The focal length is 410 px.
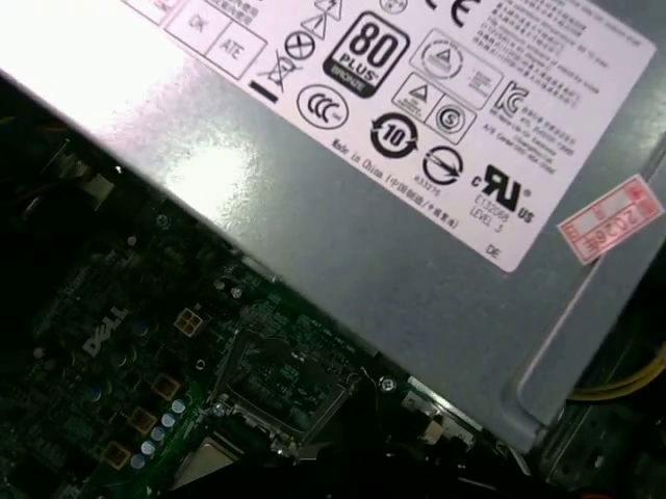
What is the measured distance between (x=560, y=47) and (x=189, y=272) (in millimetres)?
174

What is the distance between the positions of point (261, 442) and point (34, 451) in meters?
0.103

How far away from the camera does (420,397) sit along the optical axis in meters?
0.195

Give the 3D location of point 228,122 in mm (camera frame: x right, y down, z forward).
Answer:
(-15, -19, 59)

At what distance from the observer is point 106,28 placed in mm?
60

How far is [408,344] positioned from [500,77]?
42 millimetres

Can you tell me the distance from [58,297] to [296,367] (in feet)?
0.384

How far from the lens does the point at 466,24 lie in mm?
61

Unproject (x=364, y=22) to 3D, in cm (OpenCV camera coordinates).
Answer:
(0.5, -3.5, 6.1)

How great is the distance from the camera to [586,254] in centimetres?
5.8

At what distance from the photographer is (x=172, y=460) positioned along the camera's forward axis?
0.185m

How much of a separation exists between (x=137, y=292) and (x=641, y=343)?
24.7 cm

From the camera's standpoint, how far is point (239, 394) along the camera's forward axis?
7.50 inches

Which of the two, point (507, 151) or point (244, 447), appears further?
point (244, 447)

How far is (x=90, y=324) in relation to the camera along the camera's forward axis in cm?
19.2

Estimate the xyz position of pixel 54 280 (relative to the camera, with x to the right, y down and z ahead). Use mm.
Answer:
(-132, 12, 194)

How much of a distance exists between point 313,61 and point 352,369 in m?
0.158

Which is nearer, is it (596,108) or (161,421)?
(596,108)

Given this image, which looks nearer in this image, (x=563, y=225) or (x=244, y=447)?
(x=563, y=225)

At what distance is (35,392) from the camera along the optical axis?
18.8 cm

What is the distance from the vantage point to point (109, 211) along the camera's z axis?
0.588ft
